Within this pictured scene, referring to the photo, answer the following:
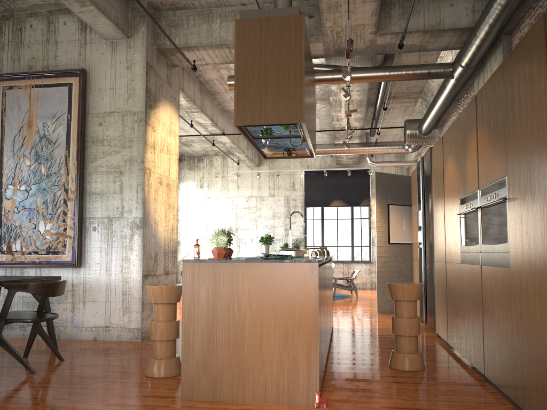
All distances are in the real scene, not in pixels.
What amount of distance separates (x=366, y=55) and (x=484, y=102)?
3.73 m

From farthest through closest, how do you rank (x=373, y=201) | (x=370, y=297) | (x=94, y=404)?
(x=373, y=201) → (x=370, y=297) → (x=94, y=404)

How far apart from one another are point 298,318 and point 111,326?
4.11 m

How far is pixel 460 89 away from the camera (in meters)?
8.98

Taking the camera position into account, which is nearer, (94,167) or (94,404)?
(94,404)

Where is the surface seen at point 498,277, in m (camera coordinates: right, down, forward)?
(2.07, 0.53, 4.36)

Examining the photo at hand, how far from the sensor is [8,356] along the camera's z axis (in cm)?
603

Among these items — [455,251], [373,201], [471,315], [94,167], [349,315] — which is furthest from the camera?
[373,201]

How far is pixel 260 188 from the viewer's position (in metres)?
18.4

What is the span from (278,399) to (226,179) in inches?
589

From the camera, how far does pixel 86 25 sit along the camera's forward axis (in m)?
7.58

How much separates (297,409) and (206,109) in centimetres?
893

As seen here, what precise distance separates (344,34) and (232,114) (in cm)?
665

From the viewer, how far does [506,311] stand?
415 centimetres

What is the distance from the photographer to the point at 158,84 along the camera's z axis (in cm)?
788

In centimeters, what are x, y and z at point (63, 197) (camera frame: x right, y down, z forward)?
(-327, -36, 738)

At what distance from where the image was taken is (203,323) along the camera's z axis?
14.0ft

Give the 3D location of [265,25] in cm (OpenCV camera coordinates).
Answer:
(-7, -183, 444)

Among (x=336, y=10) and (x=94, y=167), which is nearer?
(x=336, y=10)

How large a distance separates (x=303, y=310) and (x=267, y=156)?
2.39 m

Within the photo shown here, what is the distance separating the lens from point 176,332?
516 centimetres

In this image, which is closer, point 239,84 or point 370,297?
point 239,84

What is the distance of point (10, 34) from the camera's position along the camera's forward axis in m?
7.78
